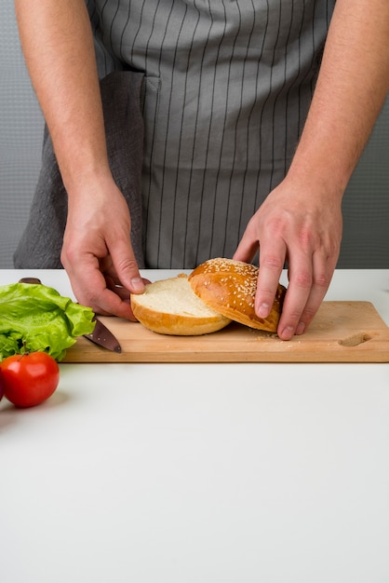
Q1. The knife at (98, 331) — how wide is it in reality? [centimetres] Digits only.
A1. 2.4

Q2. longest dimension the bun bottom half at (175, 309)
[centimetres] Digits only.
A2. 10.8

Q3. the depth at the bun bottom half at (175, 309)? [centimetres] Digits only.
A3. 130.3

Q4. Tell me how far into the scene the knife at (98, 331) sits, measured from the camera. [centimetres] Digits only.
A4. 128.8

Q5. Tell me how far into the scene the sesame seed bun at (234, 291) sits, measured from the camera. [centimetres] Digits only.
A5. 130.0

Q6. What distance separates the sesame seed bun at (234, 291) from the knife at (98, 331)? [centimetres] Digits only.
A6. 15.2

